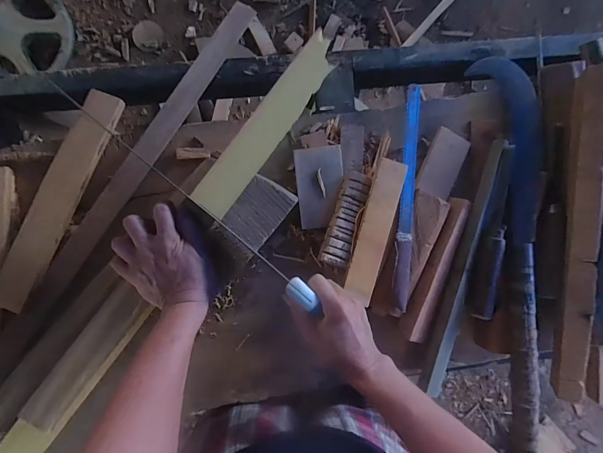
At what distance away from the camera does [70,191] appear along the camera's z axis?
46.7cm

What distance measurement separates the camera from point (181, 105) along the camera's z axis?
1.638 ft

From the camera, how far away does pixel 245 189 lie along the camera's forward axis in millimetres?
422

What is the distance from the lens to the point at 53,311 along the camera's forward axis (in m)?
0.457

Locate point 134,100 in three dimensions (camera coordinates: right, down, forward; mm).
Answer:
(-249, -187, 504)

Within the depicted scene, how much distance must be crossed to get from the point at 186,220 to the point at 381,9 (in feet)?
3.961

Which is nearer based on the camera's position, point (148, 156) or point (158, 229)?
point (158, 229)

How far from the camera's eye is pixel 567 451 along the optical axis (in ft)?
3.973

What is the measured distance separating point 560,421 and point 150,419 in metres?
1.531

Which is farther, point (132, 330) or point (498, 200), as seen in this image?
point (498, 200)

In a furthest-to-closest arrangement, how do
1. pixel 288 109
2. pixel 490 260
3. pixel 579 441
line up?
pixel 579 441 → pixel 490 260 → pixel 288 109

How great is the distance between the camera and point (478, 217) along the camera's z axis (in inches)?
19.10

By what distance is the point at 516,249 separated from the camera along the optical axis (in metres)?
0.466

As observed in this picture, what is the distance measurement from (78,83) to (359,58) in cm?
42.2

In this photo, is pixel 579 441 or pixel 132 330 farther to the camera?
pixel 579 441

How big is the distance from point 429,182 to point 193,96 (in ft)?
1.226

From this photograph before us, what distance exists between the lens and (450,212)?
1.603ft

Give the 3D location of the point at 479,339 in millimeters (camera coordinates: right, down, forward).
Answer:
(270, 171, 514)

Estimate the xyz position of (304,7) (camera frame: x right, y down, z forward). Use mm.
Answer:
(9, -771, 1190)

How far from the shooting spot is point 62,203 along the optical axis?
1.521ft

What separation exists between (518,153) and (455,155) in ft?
0.298

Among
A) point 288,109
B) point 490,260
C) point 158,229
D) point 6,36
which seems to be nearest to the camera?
point 158,229

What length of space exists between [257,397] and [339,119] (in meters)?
0.438
